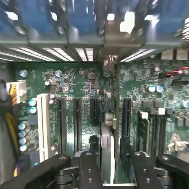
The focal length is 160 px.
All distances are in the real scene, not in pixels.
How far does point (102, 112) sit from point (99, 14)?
13.7cm

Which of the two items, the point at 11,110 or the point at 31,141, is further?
the point at 31,141

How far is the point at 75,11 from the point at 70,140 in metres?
0.164

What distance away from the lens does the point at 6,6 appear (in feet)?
0.223

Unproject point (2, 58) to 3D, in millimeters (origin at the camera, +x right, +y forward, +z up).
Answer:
(-84, 144, 33)

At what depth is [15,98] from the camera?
0.168m

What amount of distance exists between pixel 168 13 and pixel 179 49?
0.125 meters

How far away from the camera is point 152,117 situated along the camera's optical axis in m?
0.186

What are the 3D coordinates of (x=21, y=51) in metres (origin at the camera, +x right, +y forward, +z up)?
(-0.049, 0.107, 0.029)

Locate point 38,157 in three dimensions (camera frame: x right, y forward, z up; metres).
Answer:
(-0.071, 0.197, -0.080)

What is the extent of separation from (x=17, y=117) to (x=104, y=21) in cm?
16.3

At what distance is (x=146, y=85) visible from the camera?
0.193m

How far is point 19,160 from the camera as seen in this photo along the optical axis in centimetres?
18.8

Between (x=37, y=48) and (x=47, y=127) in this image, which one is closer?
(x=37, y=48)

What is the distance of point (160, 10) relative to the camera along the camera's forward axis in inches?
2.63

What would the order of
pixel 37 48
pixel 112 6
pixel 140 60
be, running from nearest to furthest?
pixel 112 6, pixel 37 48, pixel 140 60

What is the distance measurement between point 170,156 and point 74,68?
0.451 ft

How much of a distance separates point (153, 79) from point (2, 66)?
177mm

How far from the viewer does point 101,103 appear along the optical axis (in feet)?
0.639

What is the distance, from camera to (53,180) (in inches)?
3.66

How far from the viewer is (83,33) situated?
80 mm

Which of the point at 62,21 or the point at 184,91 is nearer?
the point at 62,21

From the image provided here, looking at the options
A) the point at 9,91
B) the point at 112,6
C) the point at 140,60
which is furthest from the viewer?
the point at 140,60
